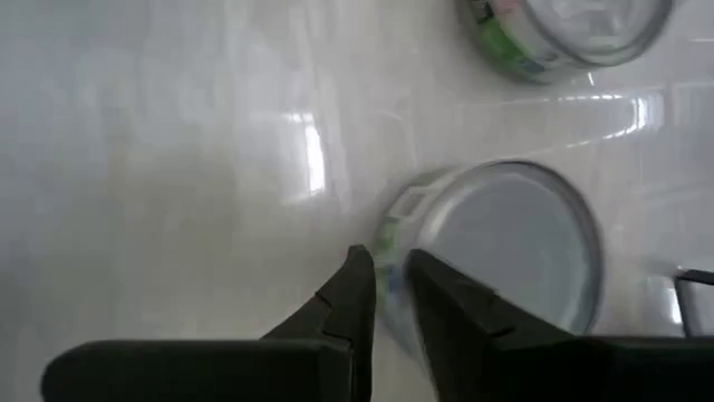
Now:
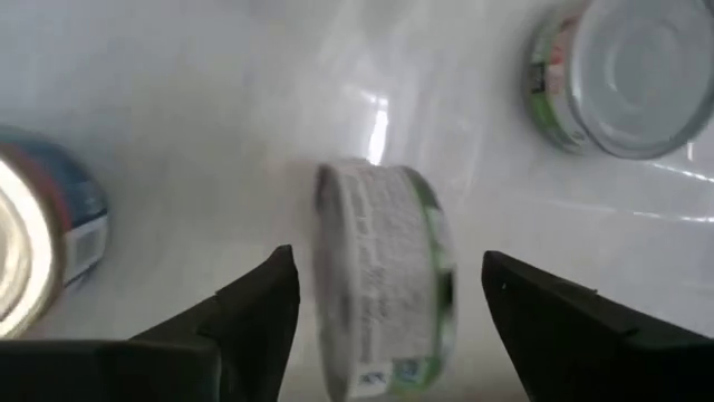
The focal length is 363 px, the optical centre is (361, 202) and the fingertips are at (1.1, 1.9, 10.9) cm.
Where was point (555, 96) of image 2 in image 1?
[509, 16]
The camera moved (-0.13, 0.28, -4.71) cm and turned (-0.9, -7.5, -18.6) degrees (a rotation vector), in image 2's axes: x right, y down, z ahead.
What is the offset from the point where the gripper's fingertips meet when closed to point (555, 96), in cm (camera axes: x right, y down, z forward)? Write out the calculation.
Match in image 1: (509, 16)
Lens distortion: small
Corrected for the turn = (509, 16) rotated by (0.9, 7.5, 18.6) degrees = (627, 64)
Disparity in x = 627 - 555 = 72 px
Pixels from centre = 627 - 361 = 266 px
Depth = (focal length * move right - pixels from centre * move ahead) / disparity = (363 * (-0.13) - 266 * (-4.71)) / 72 = (-47.19 - (-1252.86)) / 72 = 1205.67 / 72 = 16.7 cm
Right of the camera = (x - centre x) * depth / focal length = (555 - 361) * 16.7 / 363 = 8.9 cm
Down from the camera = (y - centre y) * depth / focal length = (96 - 202) * 16.7 / 363 = -4.9 cm
From the fingertips = (right, down, depth) - fingertips = (8.9, -4.9, 16.7) - (1.1, 1.9, 10.9) = (7.8, -6.8, 5.8) cm
Is that point where the fingertips would close? no
